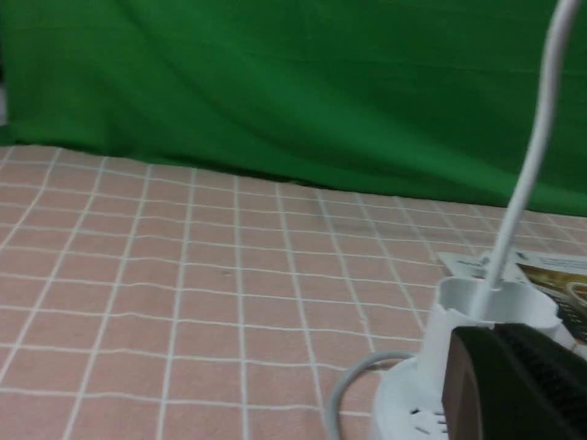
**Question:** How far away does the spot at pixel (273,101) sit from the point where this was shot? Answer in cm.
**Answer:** Approximately 61.1 cm

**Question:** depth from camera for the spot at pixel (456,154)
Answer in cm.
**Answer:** Approximately 64.0 cm

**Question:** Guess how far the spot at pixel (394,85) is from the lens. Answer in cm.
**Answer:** Approximately 60.3 cm

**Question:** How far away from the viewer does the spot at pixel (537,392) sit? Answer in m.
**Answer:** Approximately 0.090 m

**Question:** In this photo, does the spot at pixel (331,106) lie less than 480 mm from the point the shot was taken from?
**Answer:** Nope

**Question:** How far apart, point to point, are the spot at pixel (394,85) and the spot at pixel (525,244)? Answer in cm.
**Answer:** Approximately 22.1 cm

